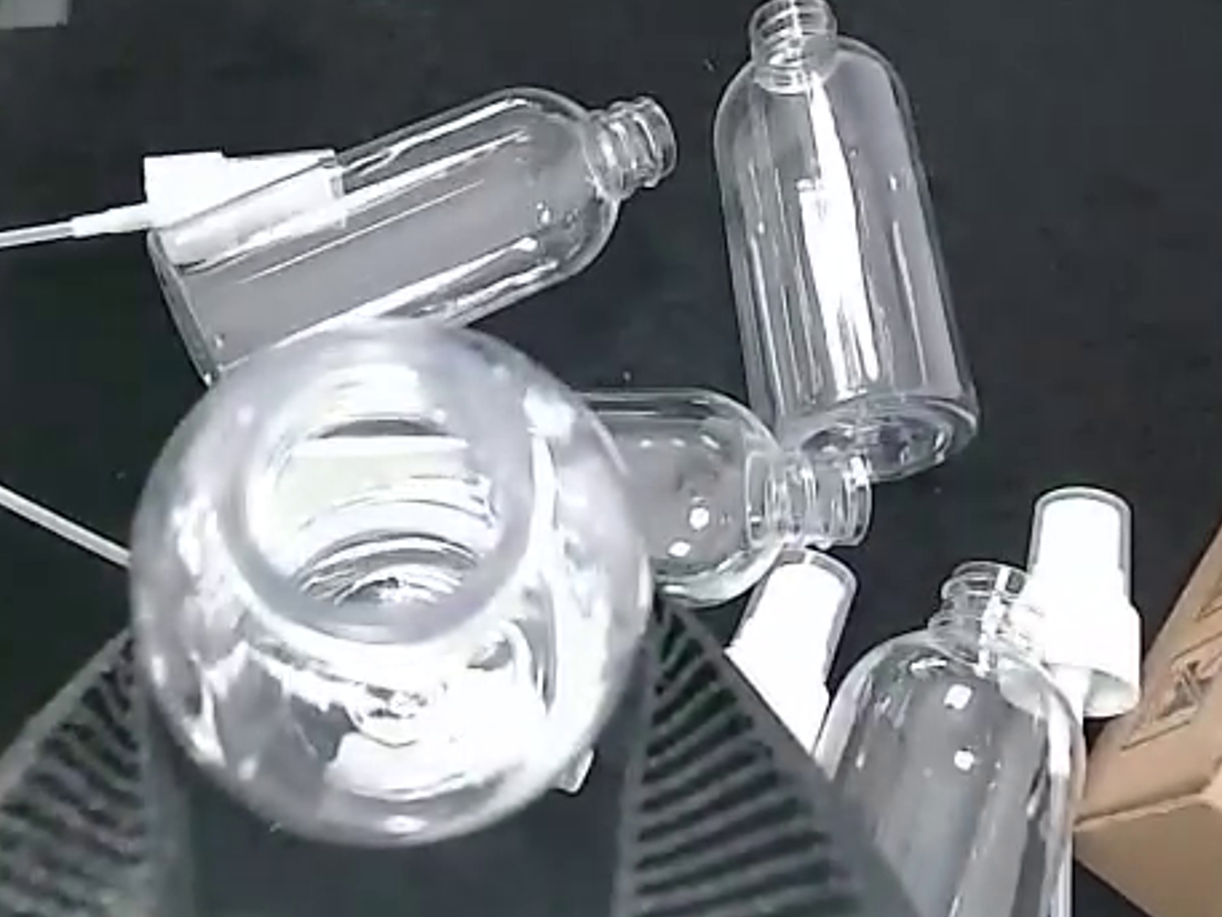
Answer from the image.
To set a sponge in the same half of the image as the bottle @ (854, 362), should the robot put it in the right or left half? Right
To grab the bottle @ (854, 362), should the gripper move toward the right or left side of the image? Right
